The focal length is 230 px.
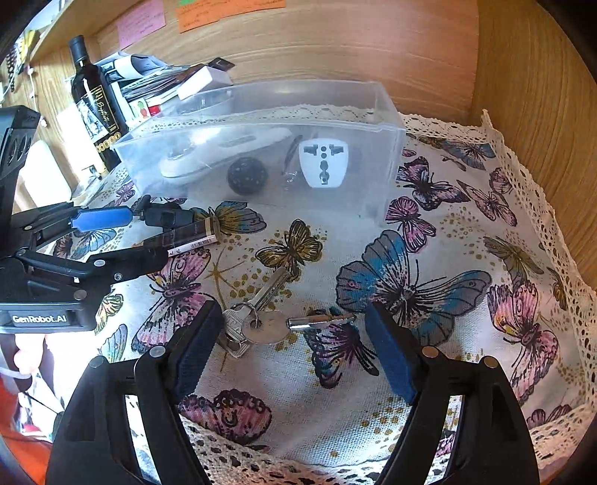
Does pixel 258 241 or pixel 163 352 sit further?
pixel 258 241

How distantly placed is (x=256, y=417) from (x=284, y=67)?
437 mm

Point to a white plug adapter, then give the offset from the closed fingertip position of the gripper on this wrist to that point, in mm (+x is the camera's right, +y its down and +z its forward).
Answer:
(323, 163), offset (18, -90, 9)

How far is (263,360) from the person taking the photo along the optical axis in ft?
0.347

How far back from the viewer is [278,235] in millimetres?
159

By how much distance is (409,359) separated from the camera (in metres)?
0.065

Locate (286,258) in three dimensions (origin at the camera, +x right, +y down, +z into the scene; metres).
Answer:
(-0.005, 0.007, 0.147)

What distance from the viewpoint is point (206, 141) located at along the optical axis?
5.56 inches

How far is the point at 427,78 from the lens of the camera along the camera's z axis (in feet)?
0.817

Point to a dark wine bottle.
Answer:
[93,100]

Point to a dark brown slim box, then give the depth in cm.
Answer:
[186,235], 15.5 cm

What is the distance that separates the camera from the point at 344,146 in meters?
0.124

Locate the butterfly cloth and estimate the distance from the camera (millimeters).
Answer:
[428, 238], 144 millimeters

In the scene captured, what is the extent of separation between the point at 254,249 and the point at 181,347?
0.293 feet

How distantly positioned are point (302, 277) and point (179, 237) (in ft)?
0.311

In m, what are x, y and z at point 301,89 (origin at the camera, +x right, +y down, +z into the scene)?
(0.010, -0.195, 0.237)

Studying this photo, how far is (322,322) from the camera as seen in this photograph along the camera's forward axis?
11.7 cm

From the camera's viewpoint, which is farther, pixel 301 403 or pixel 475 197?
pixel 475 197

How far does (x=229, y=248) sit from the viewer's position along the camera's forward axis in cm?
15.6

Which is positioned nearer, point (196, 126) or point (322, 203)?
point (196, 126)

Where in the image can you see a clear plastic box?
(388,123)

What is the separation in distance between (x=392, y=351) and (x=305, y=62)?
1.322 ft
